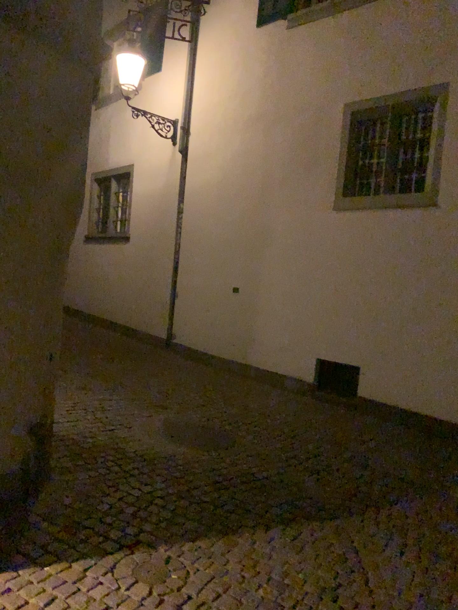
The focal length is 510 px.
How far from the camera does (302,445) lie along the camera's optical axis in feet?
15.6

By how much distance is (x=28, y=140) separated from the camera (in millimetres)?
2975

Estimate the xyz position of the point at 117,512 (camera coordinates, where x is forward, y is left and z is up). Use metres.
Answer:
(3.12, 0.69, -1.32)

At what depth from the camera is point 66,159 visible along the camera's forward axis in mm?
3227

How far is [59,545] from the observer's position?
271cm

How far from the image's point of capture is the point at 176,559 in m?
2.71

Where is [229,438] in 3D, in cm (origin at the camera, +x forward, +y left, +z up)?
(477, -1, -132)

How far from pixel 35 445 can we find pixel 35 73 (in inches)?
89.2

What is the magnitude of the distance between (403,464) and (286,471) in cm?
111

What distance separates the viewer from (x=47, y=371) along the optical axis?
325 centimetres

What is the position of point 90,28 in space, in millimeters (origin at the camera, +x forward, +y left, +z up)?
(3316, 899, 1765)

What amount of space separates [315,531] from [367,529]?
38cm

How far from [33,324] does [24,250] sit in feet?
1.52

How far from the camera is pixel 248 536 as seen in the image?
10.0 feet

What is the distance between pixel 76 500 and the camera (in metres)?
3.20

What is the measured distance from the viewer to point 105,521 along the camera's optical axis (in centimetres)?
300

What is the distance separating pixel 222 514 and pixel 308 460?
1.36m
